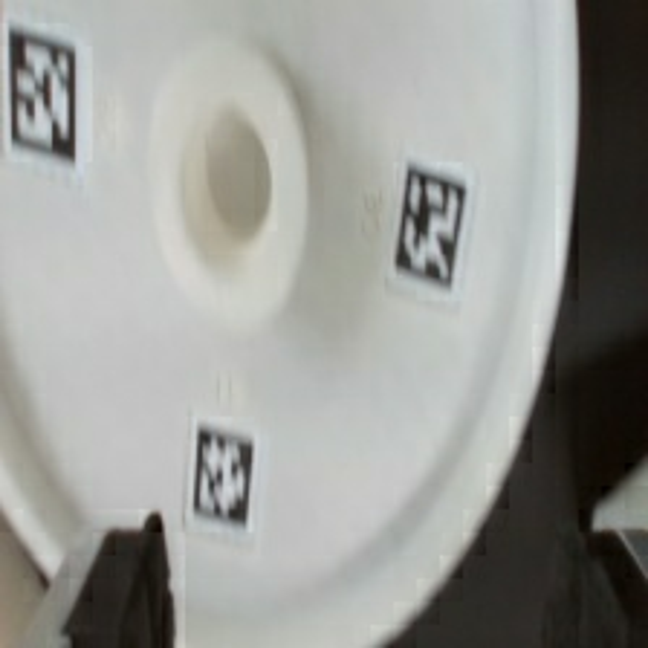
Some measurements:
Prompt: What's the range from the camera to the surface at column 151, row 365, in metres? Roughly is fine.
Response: I'd estimate 0.16 metres.

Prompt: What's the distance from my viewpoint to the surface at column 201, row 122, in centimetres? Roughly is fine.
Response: It's roughly 13 centimetres from the lens.

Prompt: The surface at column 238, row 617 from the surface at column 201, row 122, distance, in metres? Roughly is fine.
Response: About 0.10 metres, straight-line.

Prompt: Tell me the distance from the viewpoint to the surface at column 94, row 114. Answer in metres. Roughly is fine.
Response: The camera is 0.14 metres from the surface at column 94, row 114.

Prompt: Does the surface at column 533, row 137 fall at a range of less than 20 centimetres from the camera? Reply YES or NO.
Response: YES

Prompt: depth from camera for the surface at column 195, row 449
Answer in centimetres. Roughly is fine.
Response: That's 16 centimetres.

